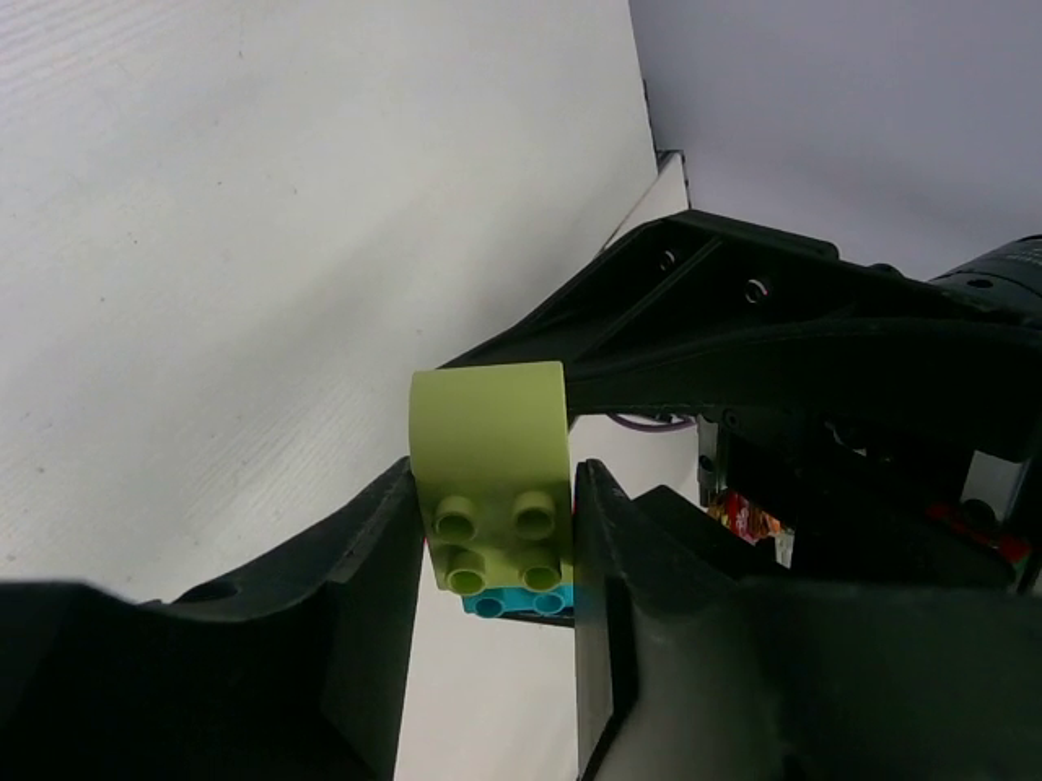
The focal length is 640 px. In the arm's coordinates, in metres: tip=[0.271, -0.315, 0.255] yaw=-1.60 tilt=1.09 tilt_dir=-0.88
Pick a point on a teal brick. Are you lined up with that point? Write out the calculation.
Teal brick: at (518, 602)
Where the gripper would land if lowered vertically: (74, 361)
Error right in the picture ~ 0.003 m
Error up in the picture ~ -0.034 m
Picture right, in the arm's axes = (cos(yaw), sin(yaw)) = (cos(-1.60), sin(-1.60)) = (-0.029, -1.000)
Picture up, in the arm's axes = (-sin(yaw), cos(yaw)) = (1.000, -0.029)
Move = error right * picture right + error up * picture up = 0.003 * (-0.029, -1.000) + (-0.034) * (1.000, -0.029) = (-0.034, -0.002) m
Target = tip + move = (0.271, -0.315) + (-0.034, -0.002) = (0.237, -0.317) m
Length of the move = sqrt((-0.034)**2 + (-0.002)**2) = 0.034 m
Lined up (within 0.02 m)? 0.034 >= 0.02, so no
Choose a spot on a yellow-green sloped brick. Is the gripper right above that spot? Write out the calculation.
Yellow-green sloped brick: at (489, 456)
Where the gripper would land if lowered vertically: (74, 361)
Error right in the picture ~ -0.015 m, ignoring height (the point only appears right of the landing spot because of the viewpoint)
Error up in the picture ~ 0.011 m, ignoring height (the point only appears below the landing spot because of the viewpoint)
Picture right, in the arm's axes = (cos(yaw), sin(yaw)) = (cos(-1.60), sin(-1.60)) = (-0.029, -1.000)
Picture up, in the arm's axes = (-sin(yaw), cos(yaw)) = (1.000, -0.029)
Move = error right * picture right + error up * picture up = -0.015 * (-0.029, -1.000) + 0.011 * (1.000, -0.029) = (0.011, 0.015) m
Target = tip + move = (0.271, -0.315) + (0.011, 0.015) = (0.282, -0.300) m
Length of the move = sqrt(0.011**2 + 0.015**2) = 0.019 m
Lined up (within 0.02 m)? 0.019 < 0.02, so yes
